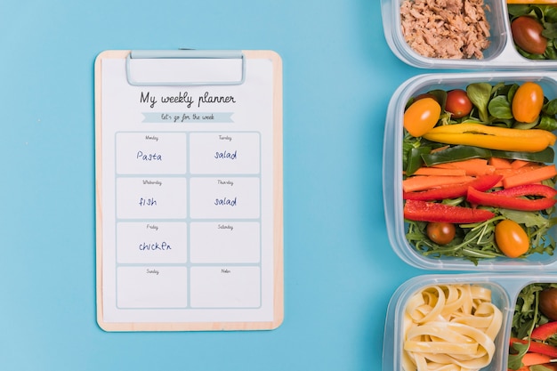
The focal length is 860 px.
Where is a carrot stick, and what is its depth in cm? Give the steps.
Position in the image: (431, 181)
Endpoints: (402, 185), (473, 178)
Size in the image = sqrt((473 - 402)^2 + (185 - 178)^2) = 71 px
Real size ≈ 5.9 cm
Depth = focal length * real size / size in the image = 860 * 5.9 / 71 = 71.5 cm
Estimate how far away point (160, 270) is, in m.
0.732
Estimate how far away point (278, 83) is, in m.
0.731
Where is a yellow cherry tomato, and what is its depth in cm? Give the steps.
Position in the image: (528, 102)
Endpoints: (521, 122), (534, 83)
Size in the image = sqrt((534 - 521)^2 + (122 - 83)^2) = 41 px
Real size ≈ 3.3 cm
Depth = focal length * real size / size in the image = 860 * 3.3 / 41 = 69.2 cm
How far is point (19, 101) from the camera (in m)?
0.738
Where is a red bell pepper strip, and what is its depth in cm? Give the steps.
Position in the image: (454, 189)
Endpoints: (402, 198), (502, 177)
Size in the image = sqrt((502 - 402)^2 + (198 - 177)^2) = 102 px
Real size ≈ 8.4 cm
Depth = focal length * real size / size in the image = 860 * 8.4 / 102 = 70.8 cm
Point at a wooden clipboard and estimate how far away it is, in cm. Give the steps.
Position in the image: (188, 191)
Endpoints: (188, 50), (188, 330)
Size in the image = 330 - 50 = 280 px
Real size ≈ 23.9 cm
Depth = focal length * real size / size in the image = 860 * 23.9 / 280 = 73.4 cm
